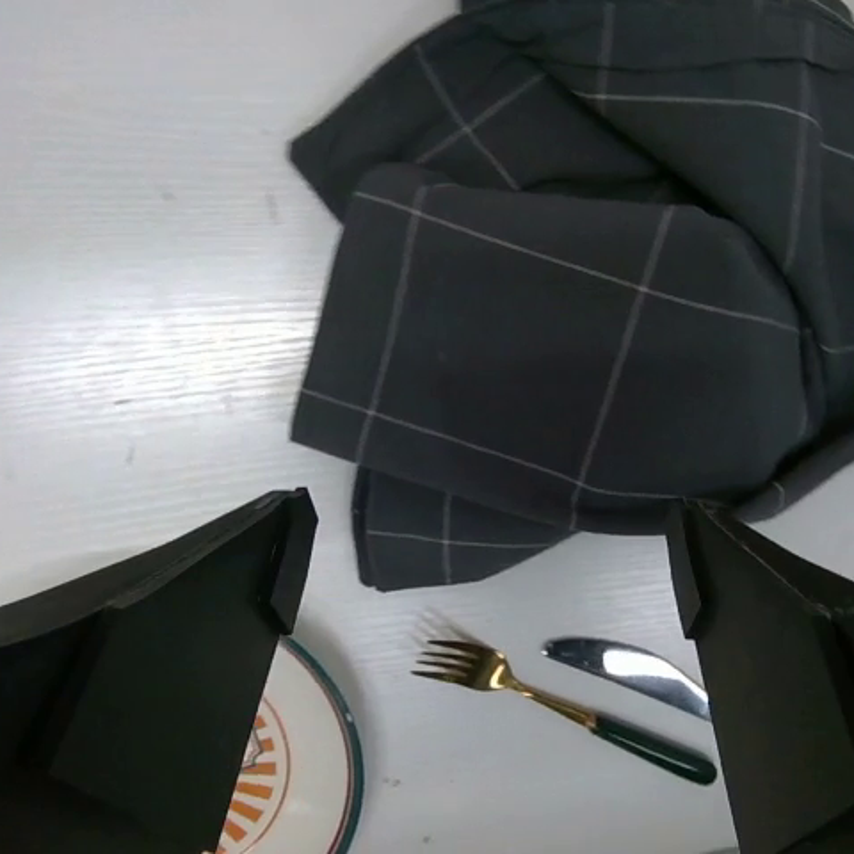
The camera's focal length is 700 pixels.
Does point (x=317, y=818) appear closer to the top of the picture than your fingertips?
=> No.
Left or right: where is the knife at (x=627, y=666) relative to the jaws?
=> Right.
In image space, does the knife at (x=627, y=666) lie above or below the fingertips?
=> Below.
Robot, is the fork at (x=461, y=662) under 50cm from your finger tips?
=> Yes.
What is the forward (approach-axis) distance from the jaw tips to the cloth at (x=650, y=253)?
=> About 14.0cm.
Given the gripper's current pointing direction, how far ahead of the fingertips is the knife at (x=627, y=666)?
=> About 6.2cm.
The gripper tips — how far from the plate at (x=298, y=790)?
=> About 28.8cm.
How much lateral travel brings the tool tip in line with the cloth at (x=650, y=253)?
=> 5.7cm to the right.
